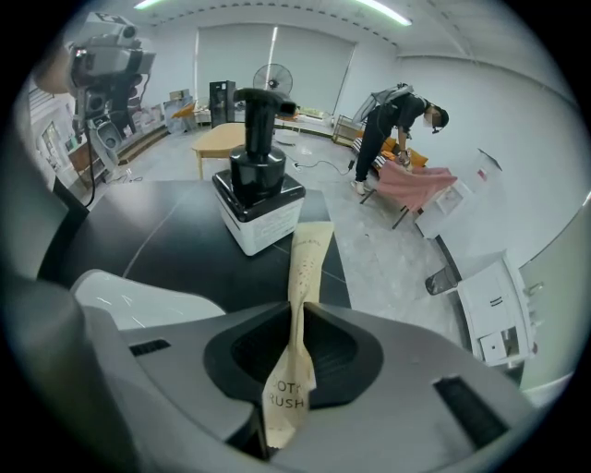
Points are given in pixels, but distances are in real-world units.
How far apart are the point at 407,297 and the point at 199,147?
7.521ft

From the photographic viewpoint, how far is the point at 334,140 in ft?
10.496

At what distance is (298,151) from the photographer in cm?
235.1

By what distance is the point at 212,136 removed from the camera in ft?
3.662

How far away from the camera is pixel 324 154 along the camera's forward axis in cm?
247.4

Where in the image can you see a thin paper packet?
[308, 254]

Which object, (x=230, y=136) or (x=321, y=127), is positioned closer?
(x=230, y=136)

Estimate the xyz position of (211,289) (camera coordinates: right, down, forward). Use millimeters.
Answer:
(-91, 63, 129)

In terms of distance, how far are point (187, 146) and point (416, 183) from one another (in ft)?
11.257

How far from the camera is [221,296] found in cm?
12.8

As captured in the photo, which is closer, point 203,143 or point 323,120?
point 203,143

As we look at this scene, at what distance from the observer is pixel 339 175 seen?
80.63 inches

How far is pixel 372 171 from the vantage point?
2.482 m

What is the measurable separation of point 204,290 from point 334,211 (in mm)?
1478

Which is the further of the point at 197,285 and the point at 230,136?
the point at 230,136

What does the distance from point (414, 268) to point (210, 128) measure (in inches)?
179.55

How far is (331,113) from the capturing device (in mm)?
2988

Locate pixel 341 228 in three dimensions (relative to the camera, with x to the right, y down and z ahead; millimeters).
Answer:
(452, -24, 1336)
